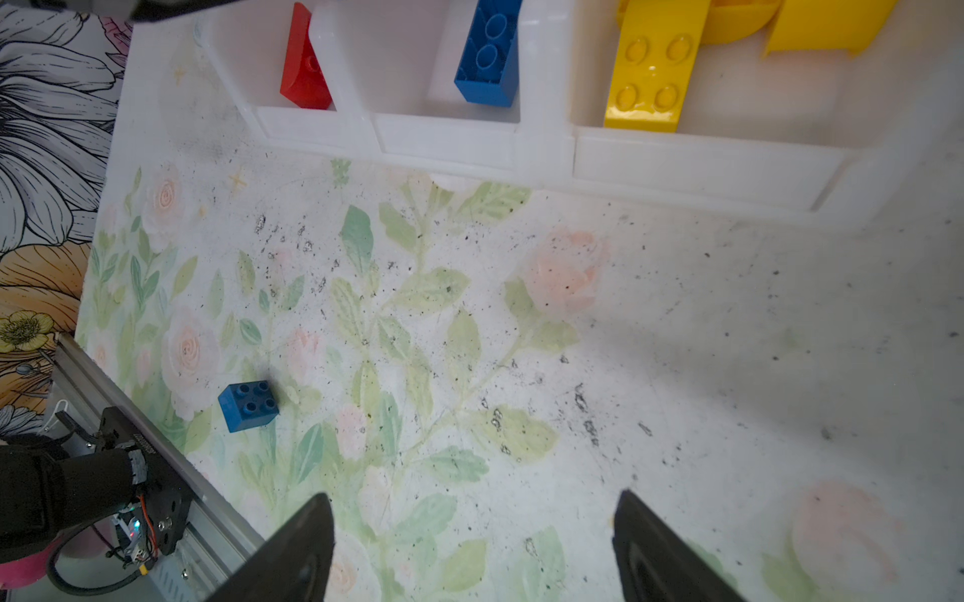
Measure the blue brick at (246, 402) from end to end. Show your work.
True size ≈ 3.6 cm
Opposite edges: (241, 383), (254, 427)
Apparent size = √((254 - 241)² + (427 - 383)²) = 46 px
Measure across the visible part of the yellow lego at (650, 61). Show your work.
True size ≈ 3.1 cm
Opposite edges: (616, 55), (691, 69)
Apparent size = √((691 - 616)² + (69 - 55)²) = 76 px
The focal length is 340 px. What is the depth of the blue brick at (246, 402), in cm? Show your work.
Depth = focal length · true size / apparent size = 340 · 3.6 / 46 = 26.6 cm
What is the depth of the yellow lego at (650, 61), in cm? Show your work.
Depth = focal length · true size / apparent size = 340 · 3.1 / 76 = 13.9 cm
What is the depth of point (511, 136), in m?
0.164
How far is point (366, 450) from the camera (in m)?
0.250
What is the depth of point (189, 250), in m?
0.366
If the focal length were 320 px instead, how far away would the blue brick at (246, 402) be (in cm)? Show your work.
Depth = focal length · true size / apparent size = 320 · 3.6 / 46 = 25.0 cm
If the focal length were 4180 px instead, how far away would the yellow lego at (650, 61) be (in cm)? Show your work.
Depth = focal length · true size / apparent size = 4180 · 3.1 / 76 = 170.5 cm
